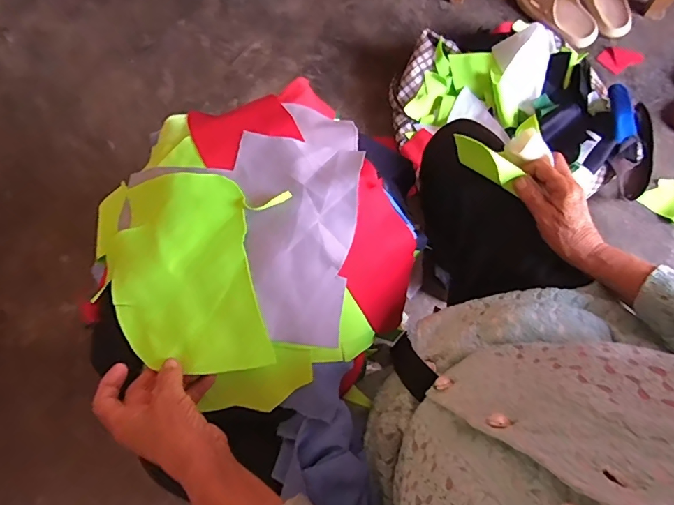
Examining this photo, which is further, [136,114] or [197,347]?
[136,114]

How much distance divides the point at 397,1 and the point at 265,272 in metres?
0.87

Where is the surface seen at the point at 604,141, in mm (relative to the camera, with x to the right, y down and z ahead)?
(515, -213, 823)

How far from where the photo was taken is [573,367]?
29.3 centimetres

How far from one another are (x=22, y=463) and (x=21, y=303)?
0.32 meters

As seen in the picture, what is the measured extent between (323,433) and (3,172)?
1040 millimetres

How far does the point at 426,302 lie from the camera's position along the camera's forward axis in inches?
36.04

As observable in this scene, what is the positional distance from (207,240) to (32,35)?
1.05 m

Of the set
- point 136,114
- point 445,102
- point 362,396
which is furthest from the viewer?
point 136,114

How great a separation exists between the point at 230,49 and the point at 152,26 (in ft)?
0.88

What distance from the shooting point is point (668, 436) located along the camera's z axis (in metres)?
0.21

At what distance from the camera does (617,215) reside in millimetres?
890

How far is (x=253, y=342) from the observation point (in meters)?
0.45

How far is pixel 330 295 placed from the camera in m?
0.45

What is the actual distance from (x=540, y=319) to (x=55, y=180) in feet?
3.57

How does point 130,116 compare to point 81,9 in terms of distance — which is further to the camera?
point 81,9

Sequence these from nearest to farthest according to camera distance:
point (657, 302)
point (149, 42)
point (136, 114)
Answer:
point (657, 302)
point (136, 114)
point (149, 42)

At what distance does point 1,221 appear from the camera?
1065 mm

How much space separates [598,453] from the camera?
21.6cm

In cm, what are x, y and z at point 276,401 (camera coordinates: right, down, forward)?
(-6.0, 15.0, 45.7)

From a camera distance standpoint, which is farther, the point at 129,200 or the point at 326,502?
the point at 129,200

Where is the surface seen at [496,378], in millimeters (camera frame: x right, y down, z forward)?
(125, 98, 340)

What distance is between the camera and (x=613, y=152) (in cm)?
83.3
